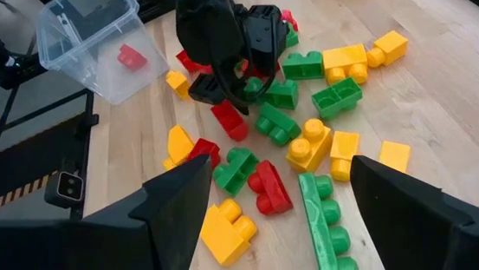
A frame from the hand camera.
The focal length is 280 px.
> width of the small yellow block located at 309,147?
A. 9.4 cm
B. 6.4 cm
B
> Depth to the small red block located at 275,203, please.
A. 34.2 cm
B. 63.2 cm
A
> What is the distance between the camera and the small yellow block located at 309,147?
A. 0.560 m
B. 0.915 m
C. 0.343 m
C
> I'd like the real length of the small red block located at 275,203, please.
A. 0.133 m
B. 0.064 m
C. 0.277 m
B
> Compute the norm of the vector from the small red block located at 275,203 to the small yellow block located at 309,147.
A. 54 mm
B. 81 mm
B
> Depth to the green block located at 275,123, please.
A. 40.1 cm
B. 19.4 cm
A
